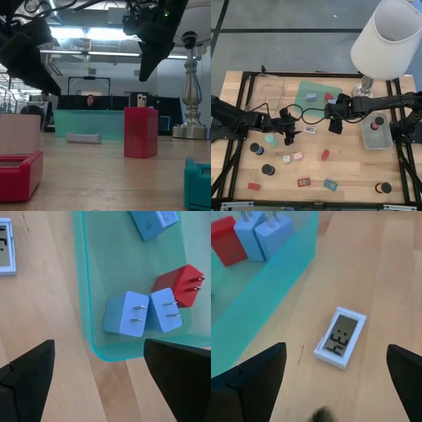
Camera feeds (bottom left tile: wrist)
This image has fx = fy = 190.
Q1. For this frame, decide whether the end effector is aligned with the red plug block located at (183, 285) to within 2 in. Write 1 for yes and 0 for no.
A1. 0

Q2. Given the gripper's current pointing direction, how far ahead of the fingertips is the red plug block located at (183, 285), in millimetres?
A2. The red plug block located at (183, 285) is 118 mm ahead.

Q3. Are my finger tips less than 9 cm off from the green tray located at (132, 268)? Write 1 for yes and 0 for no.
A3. 0

